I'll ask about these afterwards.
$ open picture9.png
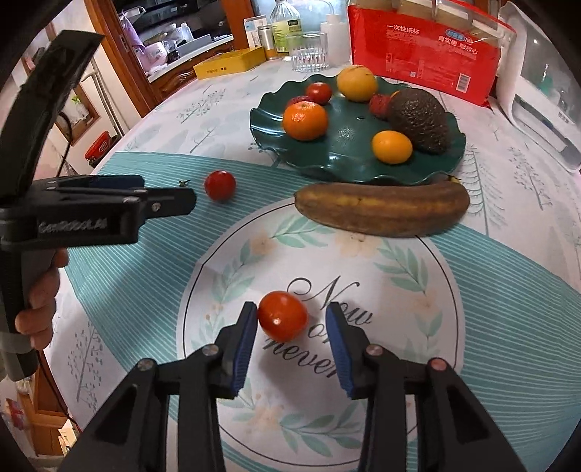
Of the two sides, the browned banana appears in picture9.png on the right.
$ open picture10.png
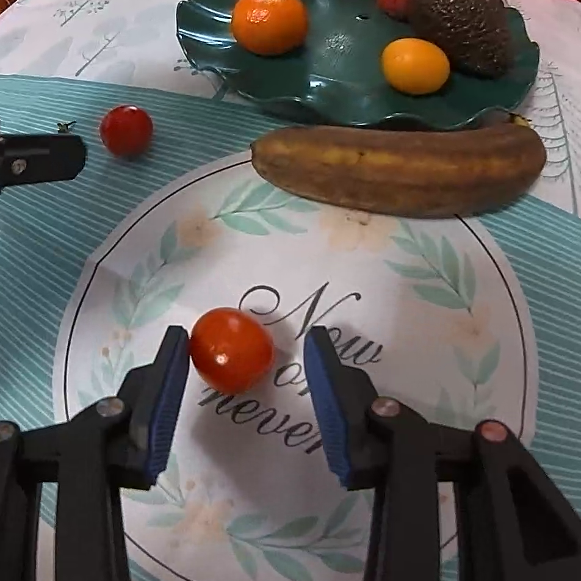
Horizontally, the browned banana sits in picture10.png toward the right.
